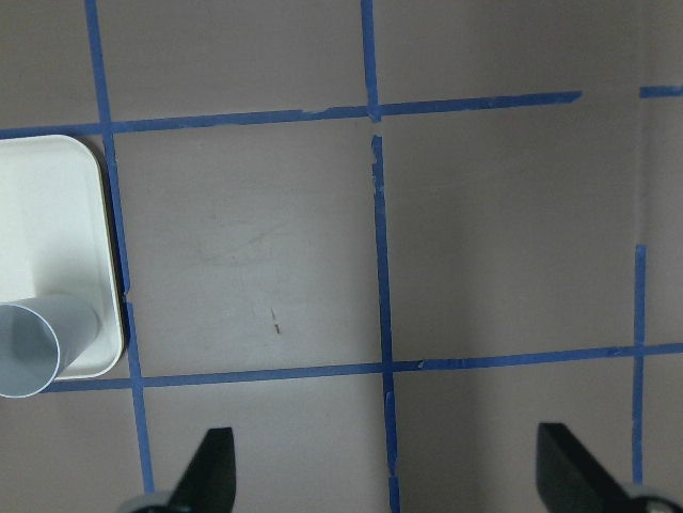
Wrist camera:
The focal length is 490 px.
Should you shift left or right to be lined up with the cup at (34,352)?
Left.
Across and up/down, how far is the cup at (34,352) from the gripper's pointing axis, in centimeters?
Left: 29.2 cm / down: 5.8 cm.
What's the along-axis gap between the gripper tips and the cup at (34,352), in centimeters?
27.5 cm.
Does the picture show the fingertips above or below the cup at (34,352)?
Below.
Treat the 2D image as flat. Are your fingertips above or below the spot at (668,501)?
Above.
